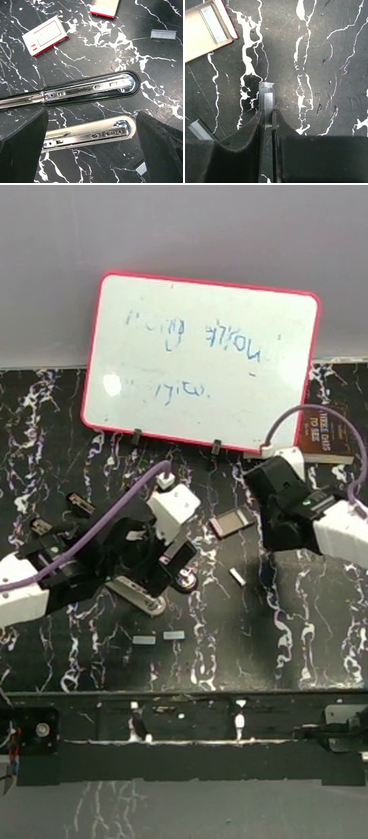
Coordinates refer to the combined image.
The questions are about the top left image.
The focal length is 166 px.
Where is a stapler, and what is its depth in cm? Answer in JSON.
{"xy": [53, 93], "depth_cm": 25.0}
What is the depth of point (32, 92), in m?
0.260
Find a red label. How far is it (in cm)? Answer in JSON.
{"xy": [45, 35], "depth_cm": 26.9}
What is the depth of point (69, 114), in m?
0.274
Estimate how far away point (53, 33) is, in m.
0.266
